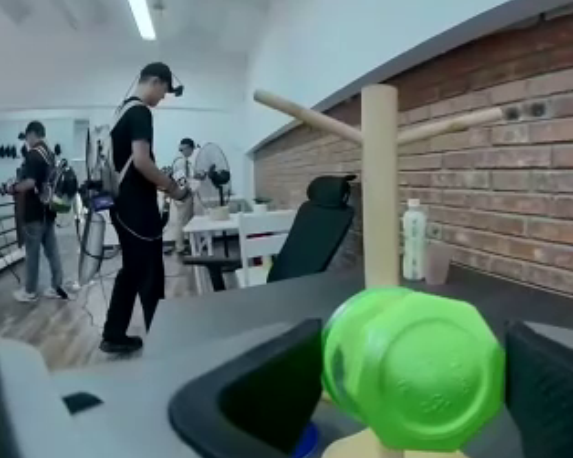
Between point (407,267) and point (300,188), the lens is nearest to point (407,267).
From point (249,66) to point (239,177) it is 185.9 centimeters.
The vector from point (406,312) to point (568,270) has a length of 64.9 centimeters.
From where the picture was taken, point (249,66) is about 433.1 centimeters away.
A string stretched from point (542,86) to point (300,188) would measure 195.6 centimeters.
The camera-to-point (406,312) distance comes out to 7.5 centimeters.
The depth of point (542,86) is 38.0 centimeters.
